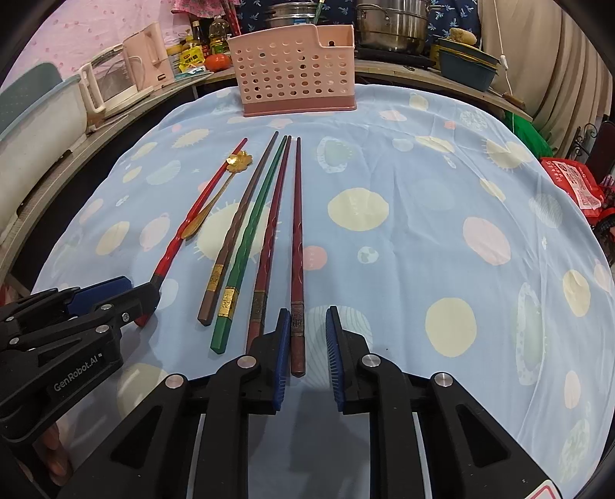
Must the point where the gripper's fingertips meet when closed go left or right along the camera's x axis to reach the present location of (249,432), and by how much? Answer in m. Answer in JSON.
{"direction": "left", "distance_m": 0.031}

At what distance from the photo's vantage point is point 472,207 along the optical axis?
0.17 meters

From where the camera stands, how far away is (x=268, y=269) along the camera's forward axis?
0.15 m

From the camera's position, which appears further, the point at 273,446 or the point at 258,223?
the point at 258,223

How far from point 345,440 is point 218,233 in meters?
0.16

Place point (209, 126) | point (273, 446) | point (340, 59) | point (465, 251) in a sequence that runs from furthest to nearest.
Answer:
1. point (209, 126)
2. point (340, 59)
3. point (465, 251)
4. point (273, 446)

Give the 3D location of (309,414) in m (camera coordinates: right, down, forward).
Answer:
(0.000, 0.077, 0.098)

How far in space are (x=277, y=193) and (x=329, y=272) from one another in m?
0.09

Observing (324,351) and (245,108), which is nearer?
(324,351)

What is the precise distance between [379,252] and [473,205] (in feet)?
0.36

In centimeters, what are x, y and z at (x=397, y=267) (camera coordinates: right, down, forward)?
(5.6, 0.6, 14.3)

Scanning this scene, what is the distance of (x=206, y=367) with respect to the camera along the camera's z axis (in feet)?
0.38

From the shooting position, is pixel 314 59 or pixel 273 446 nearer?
pixel 273 446

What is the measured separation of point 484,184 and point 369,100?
10.01 inches

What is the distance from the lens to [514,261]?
0.13 metres

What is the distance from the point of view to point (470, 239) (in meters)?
0.15

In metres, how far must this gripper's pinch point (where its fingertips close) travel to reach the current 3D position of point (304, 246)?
0.05

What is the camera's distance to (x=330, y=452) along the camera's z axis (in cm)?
8.5

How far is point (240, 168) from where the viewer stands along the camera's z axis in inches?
8.78

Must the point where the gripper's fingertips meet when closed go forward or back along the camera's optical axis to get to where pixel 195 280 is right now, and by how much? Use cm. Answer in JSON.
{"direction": "forward", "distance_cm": 2.0}

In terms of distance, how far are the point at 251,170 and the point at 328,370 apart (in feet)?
0.64

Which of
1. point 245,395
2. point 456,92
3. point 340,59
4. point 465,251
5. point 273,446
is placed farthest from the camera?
point 456,92

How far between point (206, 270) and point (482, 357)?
18.5 cm

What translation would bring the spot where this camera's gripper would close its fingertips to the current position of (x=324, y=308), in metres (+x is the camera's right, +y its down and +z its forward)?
(0.008, -0.008, 0.003)

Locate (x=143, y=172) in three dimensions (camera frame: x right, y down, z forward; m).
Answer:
(-0.231, -0.119, 0.257)

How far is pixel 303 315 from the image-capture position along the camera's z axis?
130mm

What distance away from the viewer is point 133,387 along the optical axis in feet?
0.33
